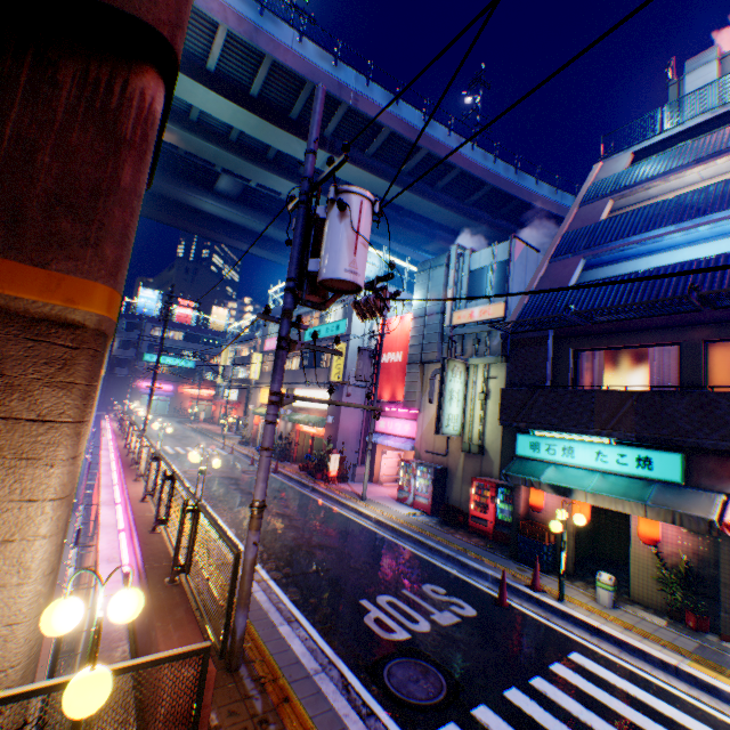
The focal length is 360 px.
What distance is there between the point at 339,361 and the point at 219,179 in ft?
88.7

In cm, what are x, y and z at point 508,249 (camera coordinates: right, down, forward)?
(639, -517, 1630)

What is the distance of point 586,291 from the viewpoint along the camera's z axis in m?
11.2

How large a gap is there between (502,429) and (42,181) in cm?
1513

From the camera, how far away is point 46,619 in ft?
9.71

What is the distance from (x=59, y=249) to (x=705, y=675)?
12.1 meters

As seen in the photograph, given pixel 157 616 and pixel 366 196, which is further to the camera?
pixel 366 196

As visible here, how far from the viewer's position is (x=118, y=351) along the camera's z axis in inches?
2325

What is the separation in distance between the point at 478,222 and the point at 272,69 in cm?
2103

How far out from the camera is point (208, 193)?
38938 mm

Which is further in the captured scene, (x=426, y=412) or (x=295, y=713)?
(x=426, y=412)

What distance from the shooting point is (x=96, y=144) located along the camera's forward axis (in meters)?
3.99

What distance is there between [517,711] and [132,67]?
1024cm

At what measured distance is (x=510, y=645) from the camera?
7.38 m

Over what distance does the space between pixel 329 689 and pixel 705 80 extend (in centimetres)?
2324

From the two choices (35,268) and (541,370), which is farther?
(541,370)

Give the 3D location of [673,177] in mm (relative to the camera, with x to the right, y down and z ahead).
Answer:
(10732, -6526, 12695)

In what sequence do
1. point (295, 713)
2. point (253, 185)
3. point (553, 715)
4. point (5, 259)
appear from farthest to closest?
point (253, 185) → point (553, 715) → point (295, 713) → point (5, 259)

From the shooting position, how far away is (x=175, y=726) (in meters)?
3.89

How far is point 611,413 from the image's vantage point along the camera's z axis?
931cm

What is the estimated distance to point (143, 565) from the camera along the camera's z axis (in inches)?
252

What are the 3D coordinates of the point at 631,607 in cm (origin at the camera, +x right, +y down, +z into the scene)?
(671, 611, 920)

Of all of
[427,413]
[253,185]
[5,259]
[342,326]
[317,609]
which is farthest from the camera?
[253,185]
